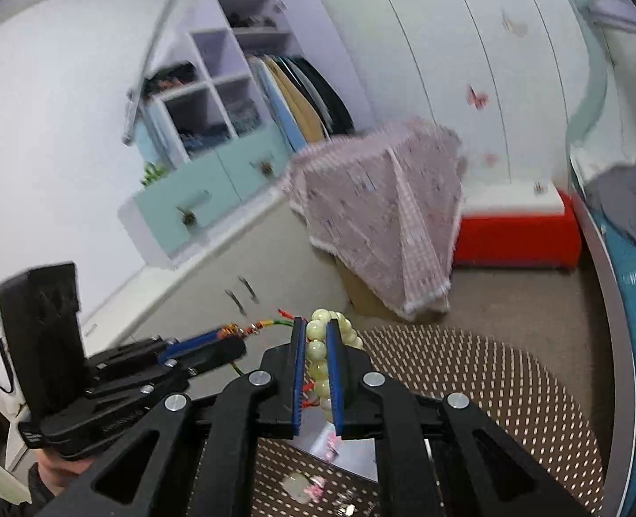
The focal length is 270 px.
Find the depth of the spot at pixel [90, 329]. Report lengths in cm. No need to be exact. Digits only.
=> 73
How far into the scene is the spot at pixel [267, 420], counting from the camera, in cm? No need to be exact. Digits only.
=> 6
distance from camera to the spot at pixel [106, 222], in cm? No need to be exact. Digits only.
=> 92
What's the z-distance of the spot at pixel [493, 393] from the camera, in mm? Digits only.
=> 231
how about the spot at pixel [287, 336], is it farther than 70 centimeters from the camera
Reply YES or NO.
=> YES
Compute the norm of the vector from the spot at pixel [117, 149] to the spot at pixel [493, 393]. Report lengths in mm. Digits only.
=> 1452
